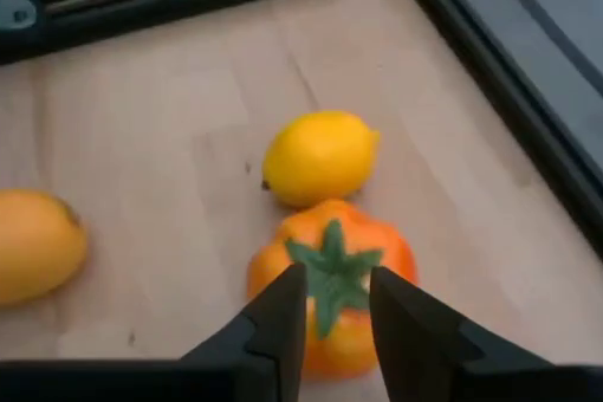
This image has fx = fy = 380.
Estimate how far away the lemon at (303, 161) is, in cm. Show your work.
True size ~ 6.6 cm
Endpoints: (262, 172), (378, 142)
Apparent size = sqrt((378 - 262)**2 + (172 - 142)**2) = 120 px
Depth = focal length * true size / apparent size = 380 * 6.6 / 120 = 20.9 cm
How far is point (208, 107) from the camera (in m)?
0.26
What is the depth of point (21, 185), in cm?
23.4
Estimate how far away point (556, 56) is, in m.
1.44
